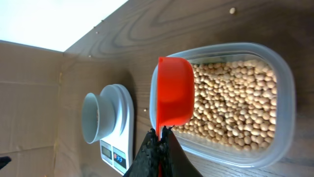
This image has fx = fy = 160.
Prompt: From where this photo was taken, how far away is the red scoop at [174, 93] (cm)?
Response: That's 11.2 centimetres.

Prompt: The spot at pixel [262, 64] vs the spot at pixel [79, 167]: is the first one farther from the camera?
Response: No.

Prompt: the camera and the spot at pixel [33, 70] more than 40 centimetres apart?
Response: Yes.

Prompt: I need to know: is the spot at pixel [15, 76] over 60 centimetres from the camera?
Response: Yes.

Prompt: How far away does the spot at pixel [271, 45] sit from the point where this was shot (cm)?
Response: Maybe 18.9 centimetres.

